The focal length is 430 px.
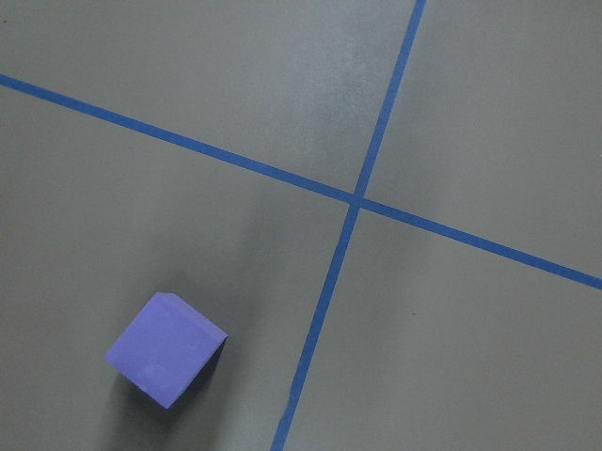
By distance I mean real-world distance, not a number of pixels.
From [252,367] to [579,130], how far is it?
1.301 ft

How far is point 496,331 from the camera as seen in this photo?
0.397 meters

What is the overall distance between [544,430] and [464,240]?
18.2 centimetres

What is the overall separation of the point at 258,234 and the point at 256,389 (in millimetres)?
135

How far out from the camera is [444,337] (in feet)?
1.289

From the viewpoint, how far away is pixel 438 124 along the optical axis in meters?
0.429

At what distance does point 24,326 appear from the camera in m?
0.371

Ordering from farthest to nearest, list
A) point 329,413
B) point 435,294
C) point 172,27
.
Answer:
point 172,27, point 435,294, point 329,413

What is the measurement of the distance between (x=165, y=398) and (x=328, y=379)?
0.460ft

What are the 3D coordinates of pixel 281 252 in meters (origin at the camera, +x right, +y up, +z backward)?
(-0.018, -0.026, -0.396)

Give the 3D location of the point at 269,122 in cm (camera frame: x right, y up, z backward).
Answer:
(-3.1, 9.8, -41.8)

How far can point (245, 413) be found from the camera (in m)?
0.370

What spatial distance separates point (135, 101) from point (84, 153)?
6.8cm

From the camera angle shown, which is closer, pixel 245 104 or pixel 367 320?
pixel 367 320

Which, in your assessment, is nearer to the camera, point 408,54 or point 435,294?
point 435,294

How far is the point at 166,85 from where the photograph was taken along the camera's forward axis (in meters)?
0.417

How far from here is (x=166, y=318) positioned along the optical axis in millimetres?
321

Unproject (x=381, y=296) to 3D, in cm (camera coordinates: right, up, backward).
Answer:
(7.3, -6.6, -39.6)

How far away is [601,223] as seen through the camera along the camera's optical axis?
421 millimetres

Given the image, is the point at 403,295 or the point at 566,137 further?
the point at 566,137

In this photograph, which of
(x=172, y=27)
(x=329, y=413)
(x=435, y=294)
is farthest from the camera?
(x=172, y=27)

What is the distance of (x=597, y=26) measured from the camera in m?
0.460

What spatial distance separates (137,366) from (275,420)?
0.129 m
